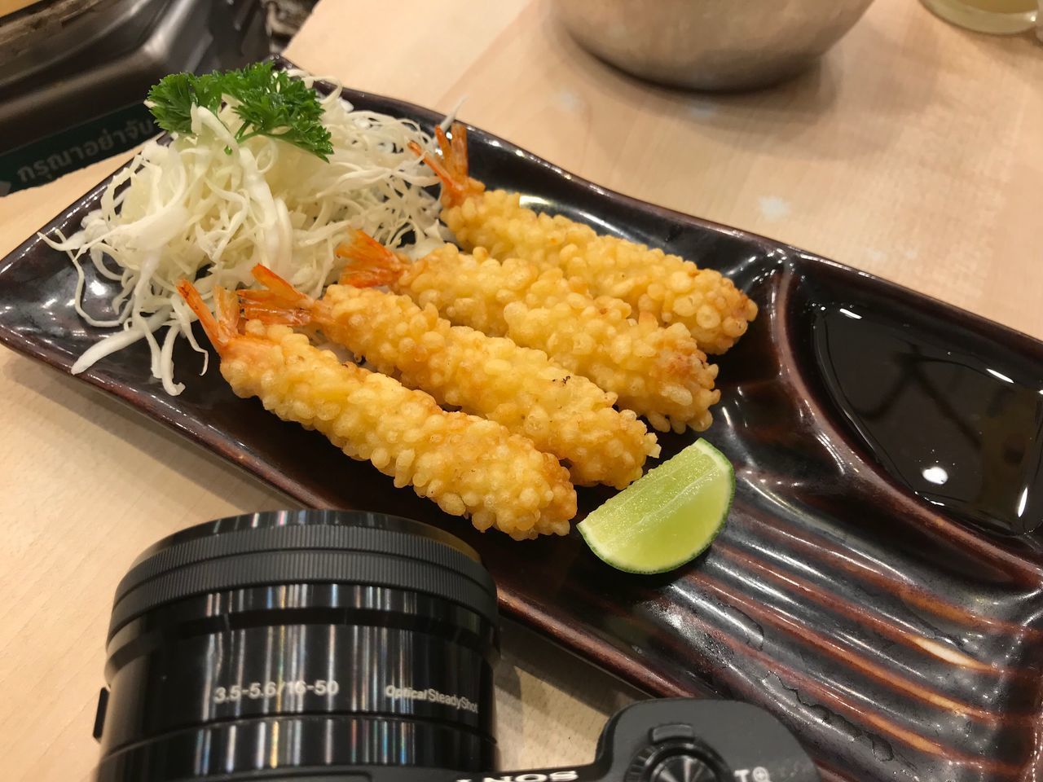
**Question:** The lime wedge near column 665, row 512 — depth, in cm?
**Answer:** about 24.7 cm

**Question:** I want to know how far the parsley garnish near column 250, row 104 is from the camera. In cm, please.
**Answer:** about 27.9 cm

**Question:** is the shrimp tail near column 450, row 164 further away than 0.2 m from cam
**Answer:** yes

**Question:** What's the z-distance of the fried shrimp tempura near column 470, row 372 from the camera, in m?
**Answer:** about 0.263 m

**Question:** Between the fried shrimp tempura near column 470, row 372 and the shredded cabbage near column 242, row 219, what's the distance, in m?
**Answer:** about 0.080 m

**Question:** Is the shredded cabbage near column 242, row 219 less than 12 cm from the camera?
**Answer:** no

